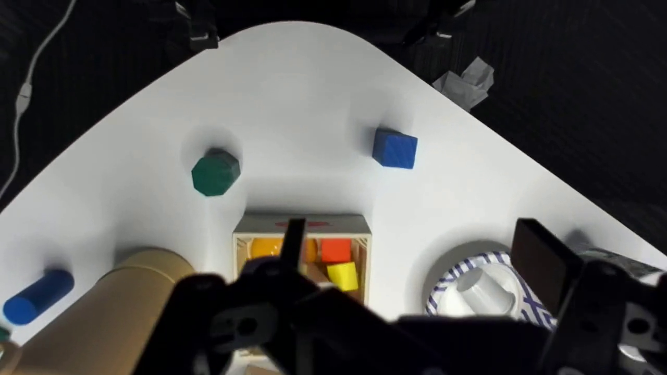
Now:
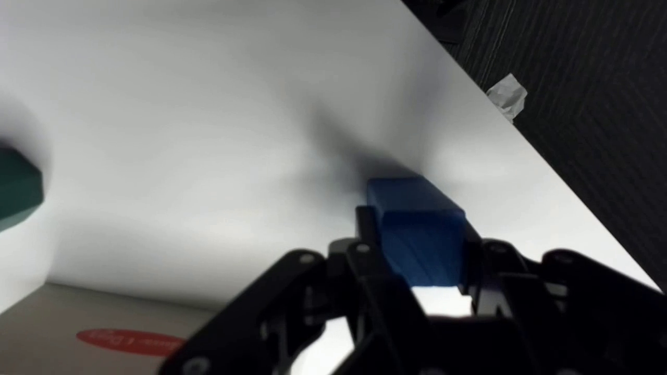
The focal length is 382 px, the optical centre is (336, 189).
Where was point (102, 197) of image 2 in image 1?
[265, 167]
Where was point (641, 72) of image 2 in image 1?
[584, 34]
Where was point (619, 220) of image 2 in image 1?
[595, 159]
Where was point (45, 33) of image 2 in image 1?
[236, 99]
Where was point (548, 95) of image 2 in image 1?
[512, 68]
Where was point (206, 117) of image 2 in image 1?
[306, 122]
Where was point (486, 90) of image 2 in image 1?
[459, 75]
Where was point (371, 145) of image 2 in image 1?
[382, 120]
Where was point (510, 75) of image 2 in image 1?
[478, 58]
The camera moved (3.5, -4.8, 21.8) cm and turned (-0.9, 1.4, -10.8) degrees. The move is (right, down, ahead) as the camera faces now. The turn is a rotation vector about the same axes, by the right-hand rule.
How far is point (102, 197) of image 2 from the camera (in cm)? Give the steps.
Match in image 1: (265, 167)
Lens distortion: small
With the camera's turn undone = (265, 167) rotated by (0.9, -1.4, 10.8) degrees = (261, 147)
Disparity in x = 261 - 102 = 159 px
Pixels from centre = 261 - 336 = -75 px
Depth = (focal length * move right - pixels from centre * move ahead) / disparity = (382 * 3.5 - (-75) * 21.8) / 159 = (1337 - (-1635)) / 159 = 2972 / 159 = 18.7 cm
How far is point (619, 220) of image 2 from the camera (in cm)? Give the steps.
Match in image 1: (595, 159)
Lens distortion: small
With the camera's turn undone = (595, 159) rotated by (0.9, -1.4, 10.8) degrees = (583, 201)
Disparity in x = 583 - 619 = -36 px
Pixels from centre = 583 - 336 = 247 px
Depth = (focal length * move right - pixels from centre * move ahead) / disparity = (382 * 3.5 - 247 * 21.8) / (-36) = (1337 - 5384.6) / (-36) = -4047.6 / (-36) = 112.4 cm
